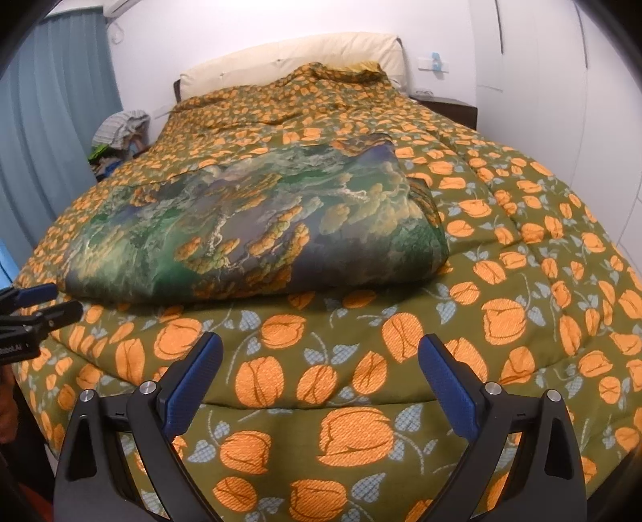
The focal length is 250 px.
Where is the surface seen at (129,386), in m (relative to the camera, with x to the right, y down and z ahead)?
(-0.192, 0.121, 0.169)

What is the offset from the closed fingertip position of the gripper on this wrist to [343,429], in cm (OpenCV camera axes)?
(1.4, 7.6, 1.3)

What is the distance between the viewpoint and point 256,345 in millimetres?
193

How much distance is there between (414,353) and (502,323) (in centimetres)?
9.1

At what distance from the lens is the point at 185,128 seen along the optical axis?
4.066 feet

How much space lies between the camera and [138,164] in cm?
95.3

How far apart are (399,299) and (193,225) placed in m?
0.22

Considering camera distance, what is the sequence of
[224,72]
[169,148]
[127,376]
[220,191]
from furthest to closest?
[224,72] → [169,148] → [220,191] → [127,376]

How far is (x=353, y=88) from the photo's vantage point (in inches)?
44.81

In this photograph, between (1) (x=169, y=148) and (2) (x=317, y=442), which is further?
(1) (x=169, y=148)

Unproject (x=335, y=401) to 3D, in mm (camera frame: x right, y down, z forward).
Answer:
(10, 99, 160)

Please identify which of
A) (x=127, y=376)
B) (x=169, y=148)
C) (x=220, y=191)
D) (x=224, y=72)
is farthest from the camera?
(x=224, y=72)

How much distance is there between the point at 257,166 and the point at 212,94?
1.55 meters

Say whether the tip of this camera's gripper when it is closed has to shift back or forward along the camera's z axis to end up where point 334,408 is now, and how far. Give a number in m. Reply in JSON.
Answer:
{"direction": "forward", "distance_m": 0.028}

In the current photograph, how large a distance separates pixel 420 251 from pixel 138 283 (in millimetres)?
281

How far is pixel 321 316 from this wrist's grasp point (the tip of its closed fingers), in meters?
0.08

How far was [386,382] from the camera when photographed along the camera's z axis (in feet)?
0.54

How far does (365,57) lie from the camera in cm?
114.3

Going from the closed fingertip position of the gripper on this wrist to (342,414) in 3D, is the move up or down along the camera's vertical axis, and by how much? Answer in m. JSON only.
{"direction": "down", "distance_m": 0.069}

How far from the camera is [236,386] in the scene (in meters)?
0.17

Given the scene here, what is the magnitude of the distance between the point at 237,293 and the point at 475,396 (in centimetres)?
19.2

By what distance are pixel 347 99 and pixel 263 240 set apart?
1226 millimetres

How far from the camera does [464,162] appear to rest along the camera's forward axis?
0.40 metres

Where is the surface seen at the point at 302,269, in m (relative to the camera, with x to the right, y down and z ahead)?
(-0.014, 0.003, 0.191)

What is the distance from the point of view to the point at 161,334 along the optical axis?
19.9 centimetres

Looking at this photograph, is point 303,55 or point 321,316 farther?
point 303,55

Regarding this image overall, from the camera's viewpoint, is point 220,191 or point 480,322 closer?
point 480,322
